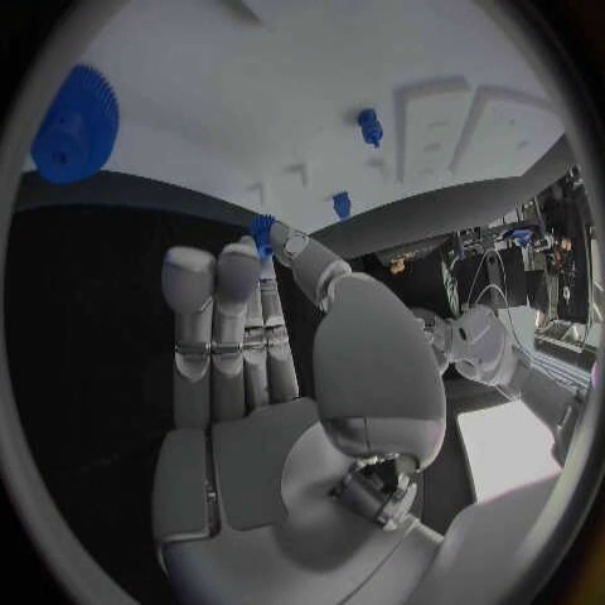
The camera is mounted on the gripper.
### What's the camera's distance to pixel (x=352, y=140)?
4.1 in

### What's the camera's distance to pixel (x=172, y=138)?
2.6 in

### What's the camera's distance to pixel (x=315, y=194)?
6.9 in

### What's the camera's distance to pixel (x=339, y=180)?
6.1 in

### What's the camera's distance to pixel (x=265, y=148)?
4.0 in

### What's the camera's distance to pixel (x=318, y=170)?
5.4 in

